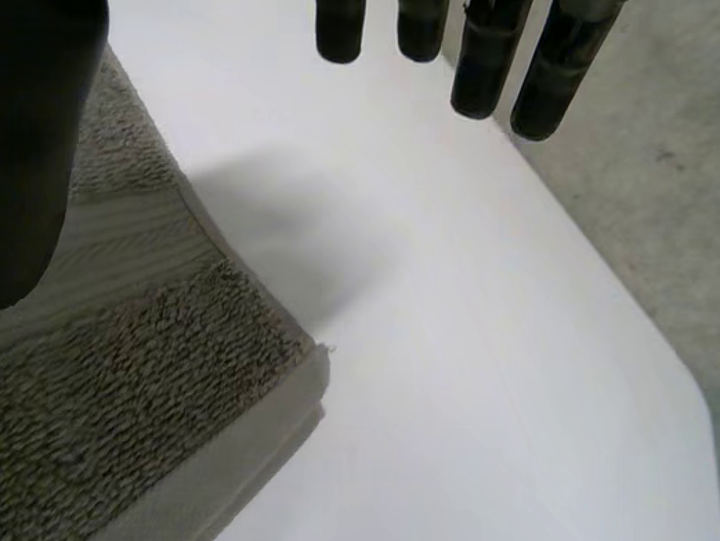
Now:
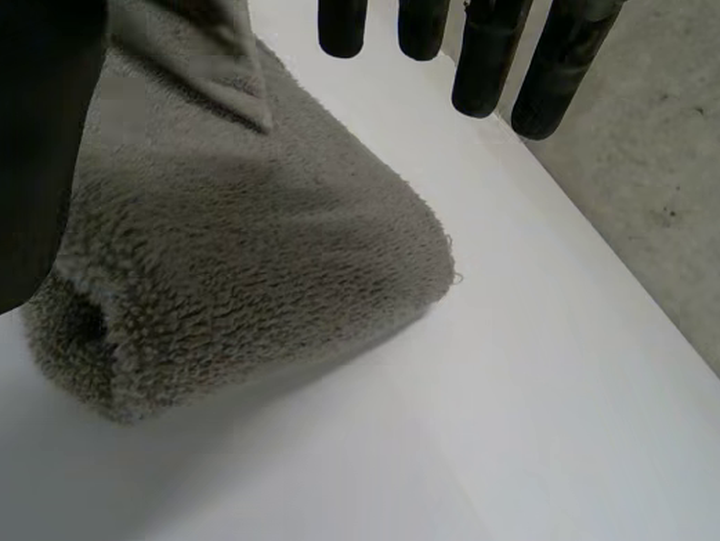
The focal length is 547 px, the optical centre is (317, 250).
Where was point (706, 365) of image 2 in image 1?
[546, 189]
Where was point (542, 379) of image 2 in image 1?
[267, 193]
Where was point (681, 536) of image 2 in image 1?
[439, 358]
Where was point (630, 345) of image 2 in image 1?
[442, 163]
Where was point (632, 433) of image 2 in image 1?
[405, 253]
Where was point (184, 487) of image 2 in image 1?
out of view
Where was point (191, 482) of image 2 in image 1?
out of view
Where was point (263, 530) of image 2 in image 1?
out of view
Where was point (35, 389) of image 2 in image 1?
out of view
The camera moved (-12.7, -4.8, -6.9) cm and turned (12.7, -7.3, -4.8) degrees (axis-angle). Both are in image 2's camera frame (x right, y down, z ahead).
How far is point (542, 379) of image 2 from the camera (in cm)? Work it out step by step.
Same point in image 1: (267, 193)
Lens distortion: small
With the camera's turn undone = (267, 193) rotated by (-12.7, 7.3, 4.8) degrees = (337, 314)
Shift in x = 337 - 542 = -205 px
Pixels from centre = 337 - 317 = 20 px
Depth = (focal length · move right - pixels from centre · move ahead) / shift = (547 · (-12.7) - 20 · (-6.9)) / (-205) = (-6946.9 - (-138)) / (-205) = -6808.9 / (-205) = 33.2 cm
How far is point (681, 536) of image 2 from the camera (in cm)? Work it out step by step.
Same point in image 1: (439, 358)
Lens distortion: small
With the camera's turn undone = (439, 358) rotated by (-12.7, 7.3, 4.8) degrees = (511, 514)
Shift in x = 511 - 681 = -170 px
Pixels from centre = 511 - 317 = 194 px
Depth = (focal length · move right - pixels from centre · move ahead) / shift = (547 · (-12.7) - 194 · (-6.9)) / (-170) = (-6946.9 - (-1338.6)) / (-170) = -5608.3 / (-170) = 33.0 cm
